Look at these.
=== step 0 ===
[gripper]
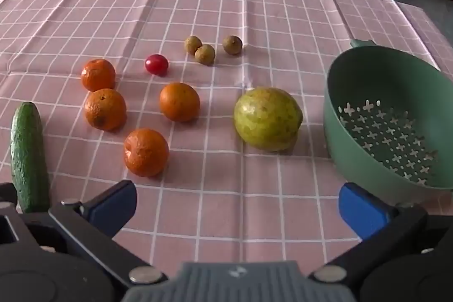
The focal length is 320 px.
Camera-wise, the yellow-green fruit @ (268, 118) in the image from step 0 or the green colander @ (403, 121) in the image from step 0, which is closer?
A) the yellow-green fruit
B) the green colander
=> A
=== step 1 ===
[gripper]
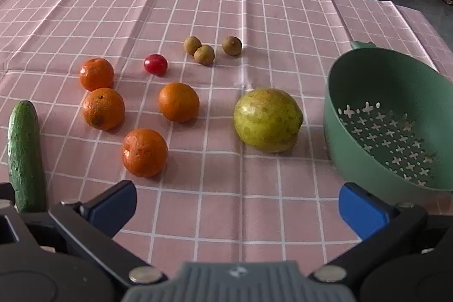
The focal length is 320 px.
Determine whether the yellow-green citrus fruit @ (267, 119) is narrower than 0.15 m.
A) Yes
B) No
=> A
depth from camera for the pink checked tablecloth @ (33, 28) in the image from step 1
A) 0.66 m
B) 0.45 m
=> B
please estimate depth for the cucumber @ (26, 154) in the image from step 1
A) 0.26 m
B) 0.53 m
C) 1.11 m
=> A
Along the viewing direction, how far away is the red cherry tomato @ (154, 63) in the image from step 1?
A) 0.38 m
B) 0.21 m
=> A
